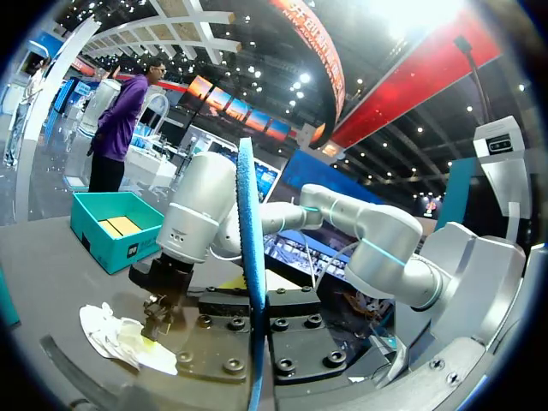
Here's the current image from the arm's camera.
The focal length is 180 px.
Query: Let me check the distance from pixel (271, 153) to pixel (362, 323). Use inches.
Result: Around 226.8 in
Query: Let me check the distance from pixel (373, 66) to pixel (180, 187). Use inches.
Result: Around 194.8 in
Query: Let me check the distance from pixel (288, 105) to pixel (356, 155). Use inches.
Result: Around 129.1 in
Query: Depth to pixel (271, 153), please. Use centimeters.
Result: Around 631.3 cm
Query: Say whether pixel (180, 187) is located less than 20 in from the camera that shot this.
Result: Yep
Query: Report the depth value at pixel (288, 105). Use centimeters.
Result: Around 575.1 cm
